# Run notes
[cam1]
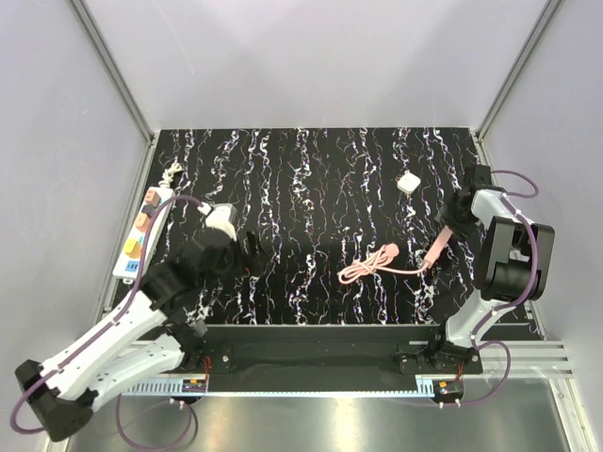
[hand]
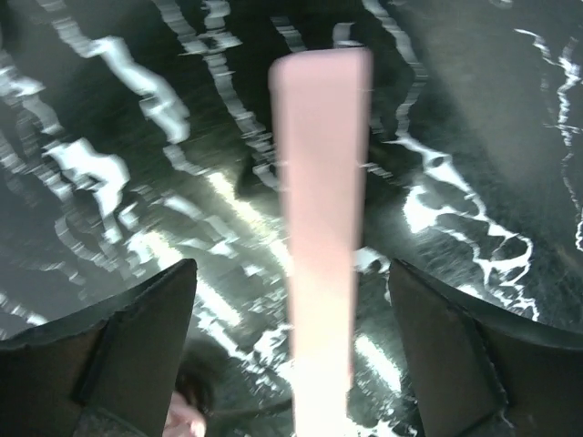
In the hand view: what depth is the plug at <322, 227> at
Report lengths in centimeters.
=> about 13.4 cm
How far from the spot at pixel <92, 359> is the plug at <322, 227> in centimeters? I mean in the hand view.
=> about 8.4 cm
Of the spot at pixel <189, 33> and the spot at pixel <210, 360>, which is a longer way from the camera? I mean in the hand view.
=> the spot at pixel <210, 360>
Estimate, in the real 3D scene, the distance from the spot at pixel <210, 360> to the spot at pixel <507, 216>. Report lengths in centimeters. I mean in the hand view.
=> about 19.7 cm
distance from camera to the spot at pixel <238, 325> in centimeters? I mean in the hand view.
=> about 22.0 cm
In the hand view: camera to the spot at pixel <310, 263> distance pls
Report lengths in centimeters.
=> about 14.3 cm
